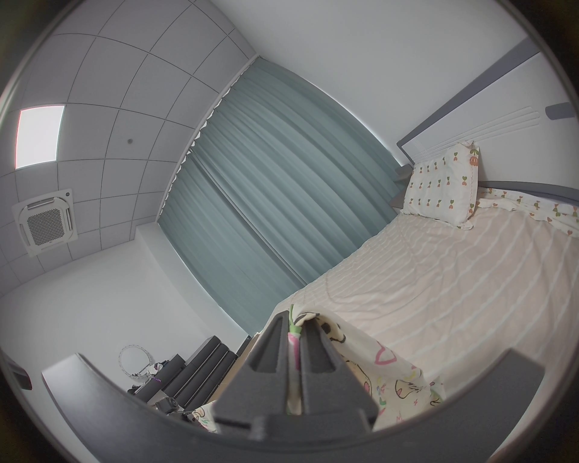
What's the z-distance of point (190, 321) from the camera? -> 2.24 metres
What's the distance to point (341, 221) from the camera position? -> 1.59 metres
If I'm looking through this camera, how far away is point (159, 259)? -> 2.19 metres
